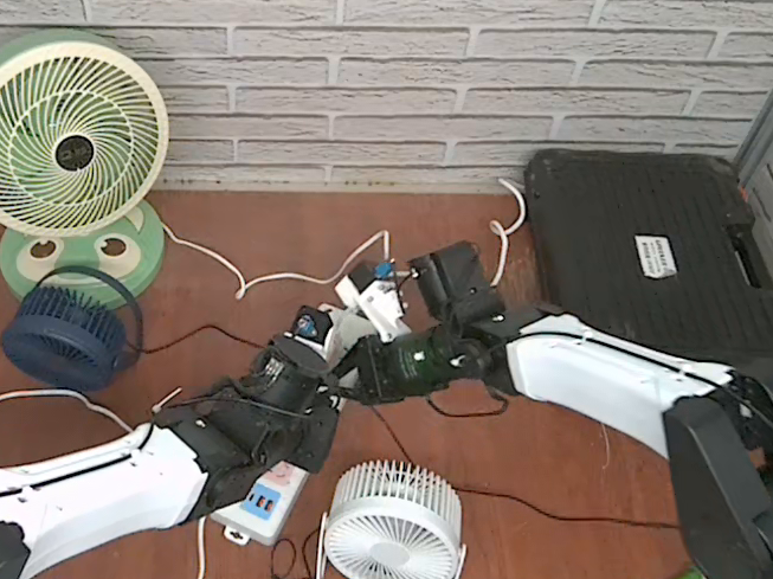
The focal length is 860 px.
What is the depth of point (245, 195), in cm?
123.8
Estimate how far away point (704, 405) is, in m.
0.532
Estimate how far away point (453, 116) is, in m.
1.174
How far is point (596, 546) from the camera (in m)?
0.909
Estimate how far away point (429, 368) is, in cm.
81.8
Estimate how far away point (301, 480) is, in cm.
92.4
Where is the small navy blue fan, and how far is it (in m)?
(55, 338), 0.922 m
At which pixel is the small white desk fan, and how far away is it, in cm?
(394, 526), 78.7 cm
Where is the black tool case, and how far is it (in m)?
(665, 242), 1.077 m
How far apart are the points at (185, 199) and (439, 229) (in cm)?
36.2
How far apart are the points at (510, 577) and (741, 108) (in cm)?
71.4
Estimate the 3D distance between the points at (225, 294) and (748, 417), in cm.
65.7
